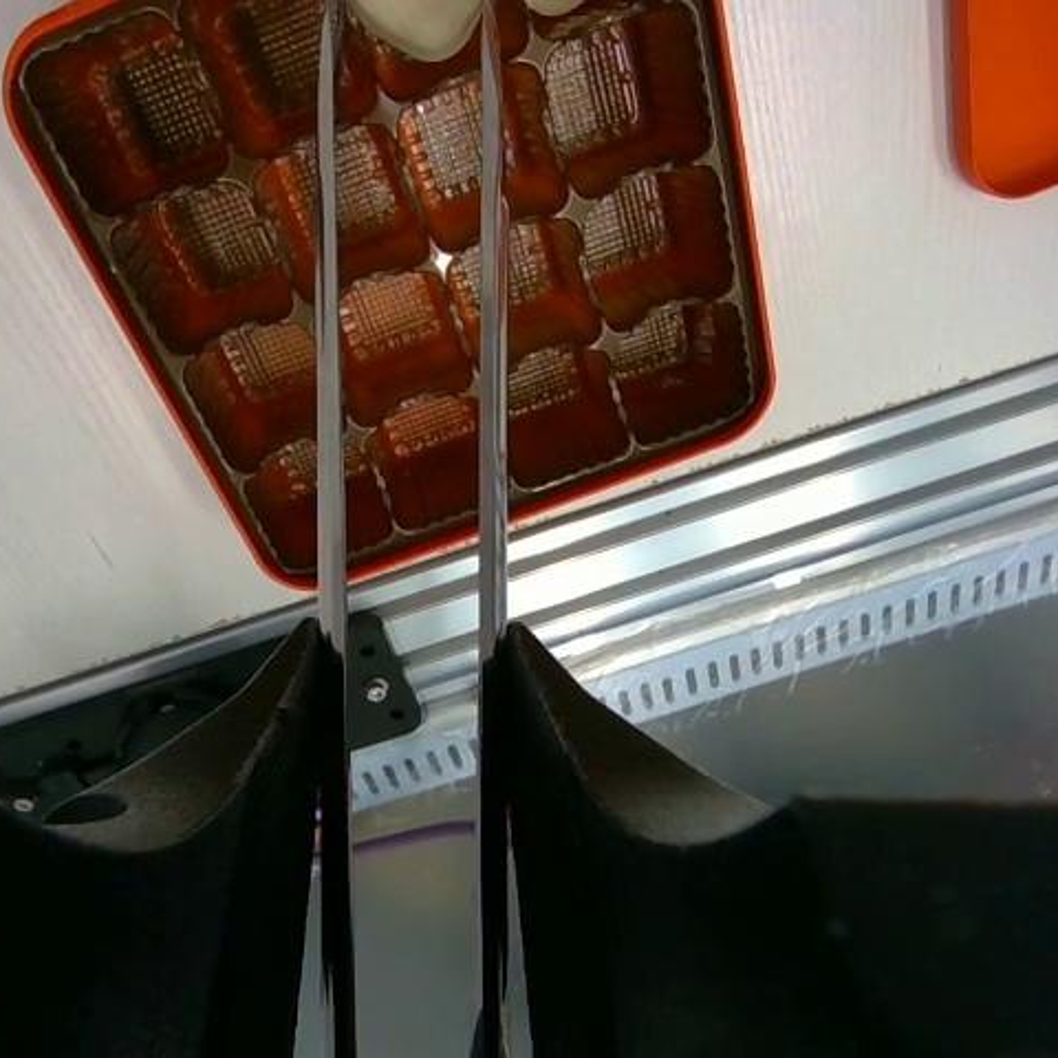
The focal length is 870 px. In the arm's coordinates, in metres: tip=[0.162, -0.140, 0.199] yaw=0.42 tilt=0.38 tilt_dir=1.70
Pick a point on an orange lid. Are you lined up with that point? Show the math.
Orange lid: pixel (1043, 67)
Where the gripper would land: (359, 342)
Error right in the image ≈ 0.235 m
Error up in the image ≈ 0.085 m
Image right, in the arm's axes = (cos(yaw), sin(yaw)) = (cos(0.42), sin(0.42)) = (0.913, 0.408)
Image up, in the arm's axes = (-sin(yaw), cos(yaw)) = (-0.408, 0.913)
Move = error right · image right + error up · image up = 0.235 · (0.913, 0.408) + 0.085 · (-0.408, 0.913) = (0.180, 0.173) m
Goal = tip + move = (0.162, -0.140) + (0.180, 0.173) = (0.342, 0.033) m
Length of the move = √(0.180² + 0.173²) = 0.250 m
Lined up (within 0.02 m)? 0.250 ≥ 0.02, so no
